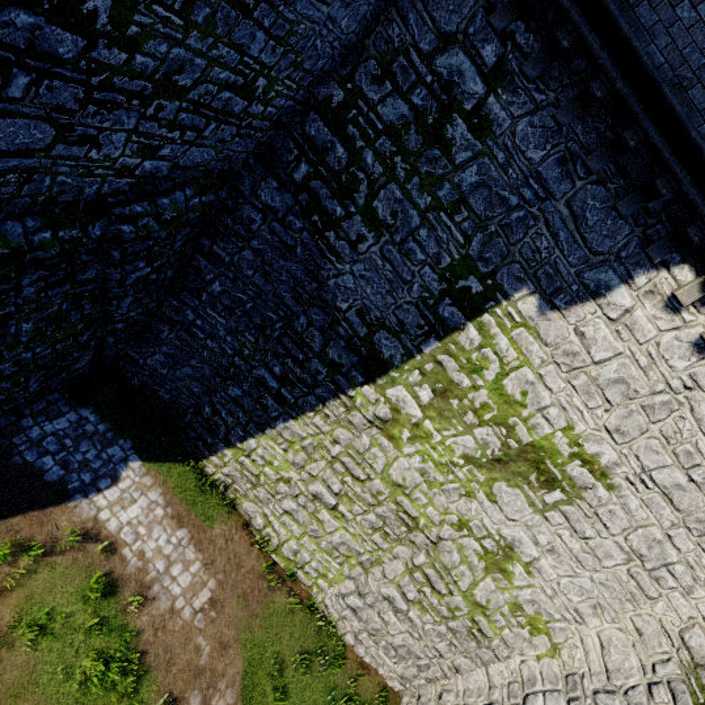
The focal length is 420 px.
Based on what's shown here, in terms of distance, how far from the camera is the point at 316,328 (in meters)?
10.8

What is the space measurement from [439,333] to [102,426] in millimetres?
8838

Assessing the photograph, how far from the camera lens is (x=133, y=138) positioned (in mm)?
6335

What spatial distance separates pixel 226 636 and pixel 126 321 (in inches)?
322

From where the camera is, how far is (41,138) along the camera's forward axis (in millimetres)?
5156

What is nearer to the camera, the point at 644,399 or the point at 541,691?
the point at 644,399

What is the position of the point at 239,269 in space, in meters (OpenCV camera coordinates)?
(-2.86, -2.07, 10.38)

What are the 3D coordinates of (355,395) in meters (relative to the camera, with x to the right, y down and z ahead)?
(0.05, 1.13, 10.97)

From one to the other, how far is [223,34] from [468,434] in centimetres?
930

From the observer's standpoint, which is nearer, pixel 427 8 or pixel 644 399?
pixel 427 8

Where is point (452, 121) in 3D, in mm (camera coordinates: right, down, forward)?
(1934, -4524, 8485)

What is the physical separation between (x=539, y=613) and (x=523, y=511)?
11.2 ft

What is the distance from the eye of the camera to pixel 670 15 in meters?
6.79

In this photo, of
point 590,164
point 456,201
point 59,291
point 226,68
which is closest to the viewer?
point 226,68

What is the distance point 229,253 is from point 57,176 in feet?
14.8

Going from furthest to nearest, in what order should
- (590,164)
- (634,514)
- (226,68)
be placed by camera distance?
1. (634,514)
2. (590,164)
3. (226,68)

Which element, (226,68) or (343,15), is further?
(343,15)

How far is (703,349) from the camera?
8.56m

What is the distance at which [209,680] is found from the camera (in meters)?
9.33

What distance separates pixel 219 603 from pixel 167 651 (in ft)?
5.32

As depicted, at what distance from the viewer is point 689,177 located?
7.50 metres

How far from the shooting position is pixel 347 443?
11.4m

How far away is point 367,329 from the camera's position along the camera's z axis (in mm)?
10482
